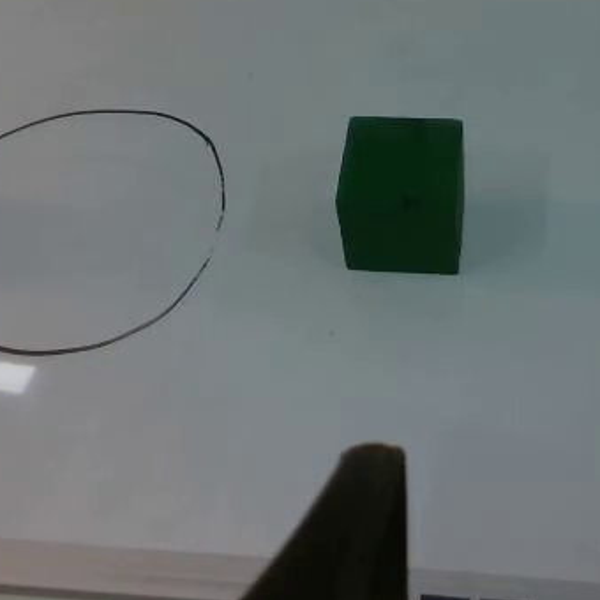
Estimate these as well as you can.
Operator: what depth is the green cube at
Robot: 16.7 in
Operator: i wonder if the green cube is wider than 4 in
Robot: no
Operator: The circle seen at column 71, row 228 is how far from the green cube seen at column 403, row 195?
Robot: 6.6 in
